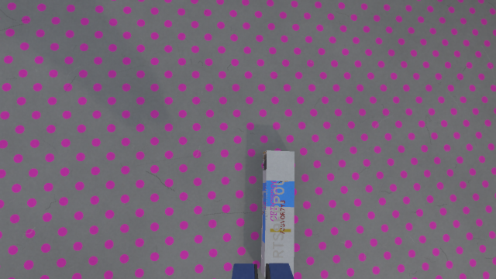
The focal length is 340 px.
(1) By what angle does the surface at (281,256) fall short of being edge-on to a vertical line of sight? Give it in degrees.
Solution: 90
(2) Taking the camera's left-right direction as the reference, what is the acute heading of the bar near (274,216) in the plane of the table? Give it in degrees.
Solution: 88
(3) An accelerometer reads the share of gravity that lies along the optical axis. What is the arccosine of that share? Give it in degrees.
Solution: 11
